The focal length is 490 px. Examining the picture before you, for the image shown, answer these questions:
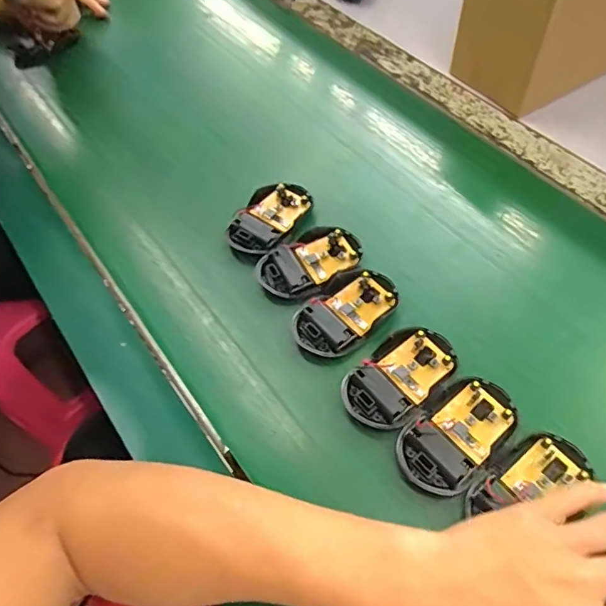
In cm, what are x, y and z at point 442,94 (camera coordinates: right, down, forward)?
(16.9, -24.9, 58.5)

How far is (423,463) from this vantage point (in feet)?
1.078

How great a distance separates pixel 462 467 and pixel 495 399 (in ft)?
0.190

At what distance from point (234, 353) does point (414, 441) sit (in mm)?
161

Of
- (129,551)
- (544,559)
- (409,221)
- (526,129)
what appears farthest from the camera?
(526,129)

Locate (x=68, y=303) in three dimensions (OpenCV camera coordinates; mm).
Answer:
(-205, 2, 459)

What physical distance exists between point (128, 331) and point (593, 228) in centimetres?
53.0

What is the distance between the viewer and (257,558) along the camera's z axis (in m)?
0.262

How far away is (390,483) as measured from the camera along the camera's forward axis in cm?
35.3

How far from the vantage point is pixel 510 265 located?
0.447 m

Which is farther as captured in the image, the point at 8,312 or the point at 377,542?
the point at 8,312

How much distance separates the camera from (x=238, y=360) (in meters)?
0.408

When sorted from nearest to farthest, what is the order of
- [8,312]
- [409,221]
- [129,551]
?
1. [129,551]
2. [409,221]
3. [8,312]

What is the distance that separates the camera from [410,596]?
0.248 metres

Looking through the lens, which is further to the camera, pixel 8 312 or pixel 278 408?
pixel 8 312

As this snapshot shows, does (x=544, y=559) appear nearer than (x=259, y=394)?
Yes

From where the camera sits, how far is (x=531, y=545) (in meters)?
0.250

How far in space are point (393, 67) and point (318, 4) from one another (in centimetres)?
19.2

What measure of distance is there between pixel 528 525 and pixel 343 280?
24.2 cm

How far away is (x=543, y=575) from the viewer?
0.237 metres

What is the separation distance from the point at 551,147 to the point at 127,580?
1.775 feet

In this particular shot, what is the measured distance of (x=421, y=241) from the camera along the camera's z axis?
1.536ft

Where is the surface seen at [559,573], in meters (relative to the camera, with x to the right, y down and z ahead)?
(0.130, 0.137, 0.236)
